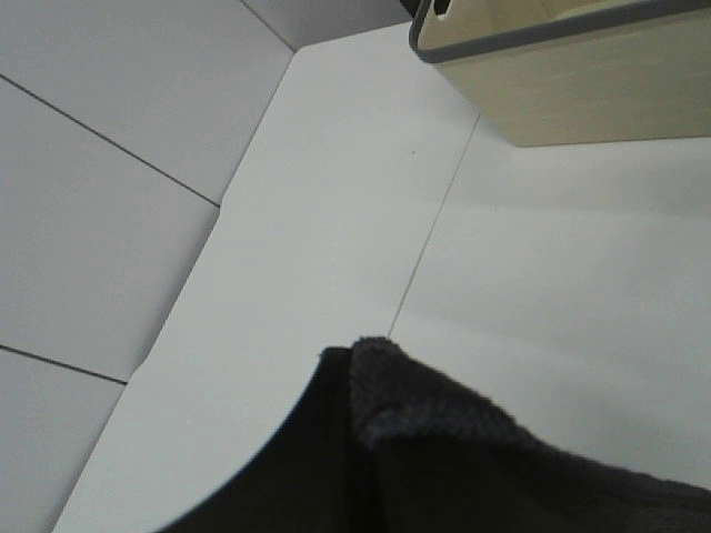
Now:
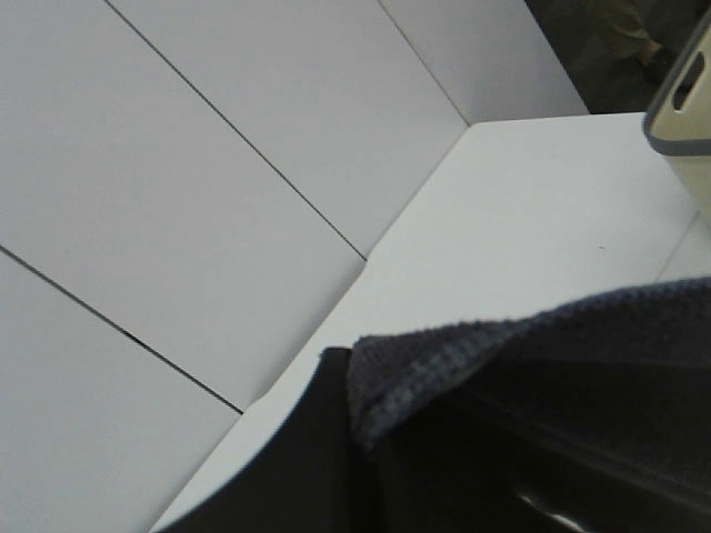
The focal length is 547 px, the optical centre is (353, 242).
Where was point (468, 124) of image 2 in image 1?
[293, 50]
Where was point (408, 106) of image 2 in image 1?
[225, 42]
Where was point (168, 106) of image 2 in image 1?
out of view
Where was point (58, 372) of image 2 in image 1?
out of view
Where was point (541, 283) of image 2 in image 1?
[372, 196]
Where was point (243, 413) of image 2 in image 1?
[127, 383]
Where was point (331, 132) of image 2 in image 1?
[148, 84]
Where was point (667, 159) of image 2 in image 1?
[434, 67]
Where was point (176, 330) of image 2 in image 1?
[30, 321]
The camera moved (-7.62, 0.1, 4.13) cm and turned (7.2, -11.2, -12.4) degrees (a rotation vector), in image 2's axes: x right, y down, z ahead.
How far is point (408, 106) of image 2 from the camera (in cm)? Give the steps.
Same point in image 1: (225, 42)
Lens distortion: small
With the camera's turn undone = (225, 42) rotated by (-7.2, 11.2, 12.4) degrees = (372, 109)
Shift in x = 372 - 408 = -36 px
Pixels from centre = 372 - 353 = 19 px
Depth = (focal length · move right - pixels from centre · move ahead) / shift = (547 · (-7.62) - 19 · 4.13) / (-36) = (-4168.14 - 78.47) / (-36) = -4246.61 / (-36) = 118.0 cm
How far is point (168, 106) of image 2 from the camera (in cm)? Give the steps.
Same point in image 1: out of view, so can't triangulate
Estimated depth ≈ 92.5 cm
